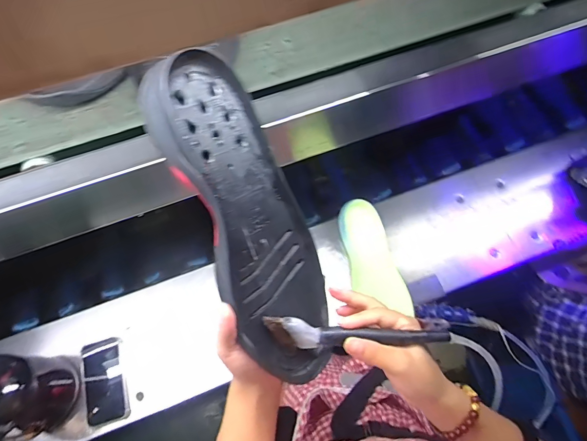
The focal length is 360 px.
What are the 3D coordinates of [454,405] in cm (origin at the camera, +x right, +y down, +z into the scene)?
(15.1, 17.3, 34.1)

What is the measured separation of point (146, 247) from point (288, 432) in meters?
0.544

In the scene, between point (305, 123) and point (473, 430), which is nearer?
point (473, 430)

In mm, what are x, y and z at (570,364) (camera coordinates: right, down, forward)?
(623, 323, 817)

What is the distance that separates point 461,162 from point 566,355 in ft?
1.682

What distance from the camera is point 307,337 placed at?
34.7 centimetres

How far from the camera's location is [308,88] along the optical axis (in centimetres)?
43.4

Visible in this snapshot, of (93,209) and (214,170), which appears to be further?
(93,209)

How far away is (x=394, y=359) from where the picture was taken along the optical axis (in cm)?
33.0

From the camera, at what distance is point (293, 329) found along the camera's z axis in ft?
1.130

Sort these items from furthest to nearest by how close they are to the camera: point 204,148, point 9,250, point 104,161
point 9,250, point 104,161, point 204,148

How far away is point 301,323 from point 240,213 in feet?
0.392

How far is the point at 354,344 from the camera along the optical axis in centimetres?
33.7

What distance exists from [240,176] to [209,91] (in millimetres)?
80

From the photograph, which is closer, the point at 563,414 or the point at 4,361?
the point at 4,361

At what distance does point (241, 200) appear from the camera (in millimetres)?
343

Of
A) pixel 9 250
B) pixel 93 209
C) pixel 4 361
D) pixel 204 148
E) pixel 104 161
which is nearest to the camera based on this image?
pixel 204 148

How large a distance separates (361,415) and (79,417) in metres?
0.544

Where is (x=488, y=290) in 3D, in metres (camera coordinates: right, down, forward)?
(0.564, 0.203, 1.051)

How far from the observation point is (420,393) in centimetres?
33.6

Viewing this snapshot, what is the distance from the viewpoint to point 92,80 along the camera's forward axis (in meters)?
0.407

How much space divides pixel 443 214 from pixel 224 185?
2.121 ft

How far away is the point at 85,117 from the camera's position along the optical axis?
1.389ft
